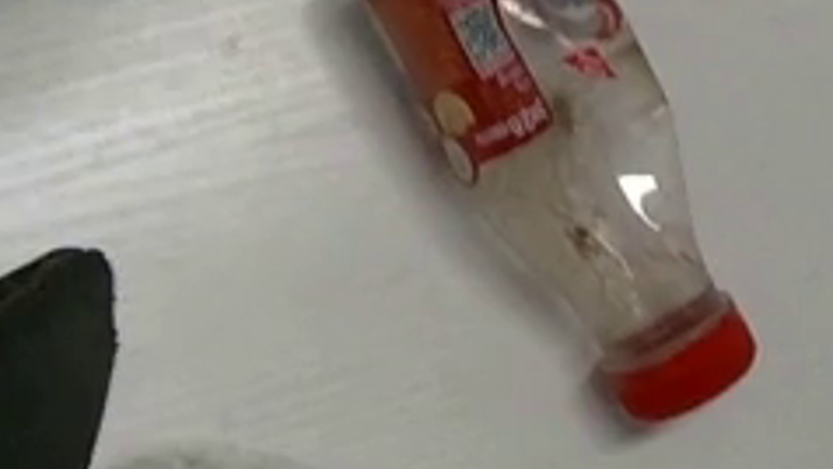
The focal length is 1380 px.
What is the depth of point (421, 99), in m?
0.36
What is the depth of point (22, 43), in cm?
34.0
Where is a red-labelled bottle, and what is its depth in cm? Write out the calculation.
Pixel: (502, 22)
Endpoints: (473, 204), (668, 101)
Apparent size = √((668 − 473)² + (204 − 101)²) = 221 px
Real size ≈ 6.0 cm
Depth = focal length × real size ÷ apparent size = 1380 × 6.0 ÷ 221 = 37.5 cm
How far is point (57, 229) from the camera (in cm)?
33.7
